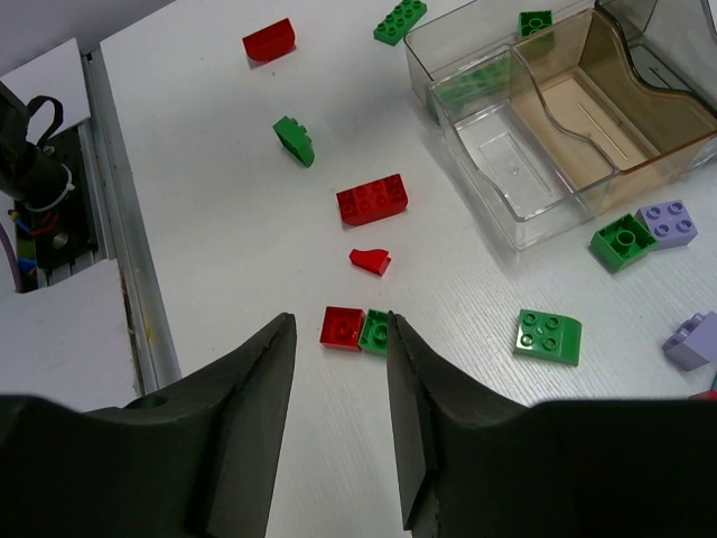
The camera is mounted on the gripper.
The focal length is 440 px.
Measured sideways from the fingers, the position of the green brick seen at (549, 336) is 14.6 centimetres right.
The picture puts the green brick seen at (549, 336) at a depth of 32.2 centimetres.
